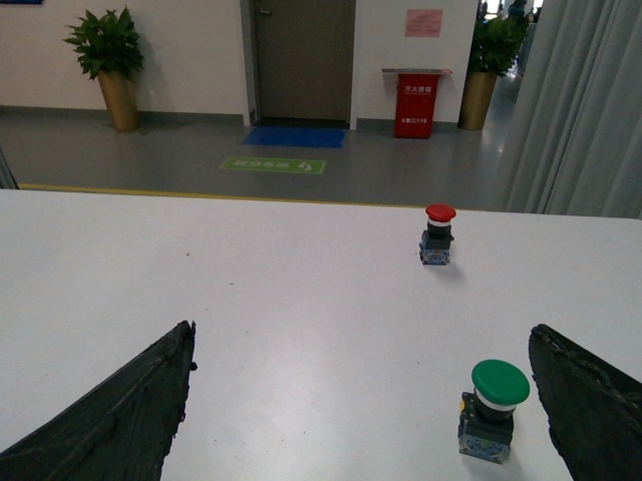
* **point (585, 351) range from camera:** 9 centimetres
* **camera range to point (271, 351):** 39 centimetres
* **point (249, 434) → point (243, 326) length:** 13 centimetres
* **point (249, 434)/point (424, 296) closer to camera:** point (249, 434)
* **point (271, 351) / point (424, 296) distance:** 19 centimetres
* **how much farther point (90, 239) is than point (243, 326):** 16 centimetres
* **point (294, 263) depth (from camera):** 53 centimetres
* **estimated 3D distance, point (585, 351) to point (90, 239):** 63 centimetres
